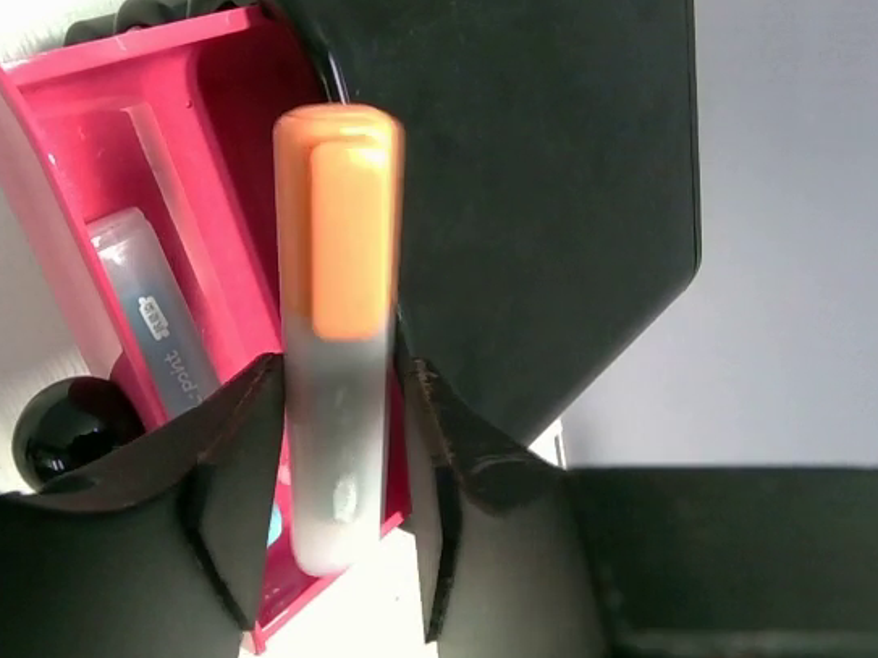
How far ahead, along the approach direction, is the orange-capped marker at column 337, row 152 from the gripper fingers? 1.2 centimetres
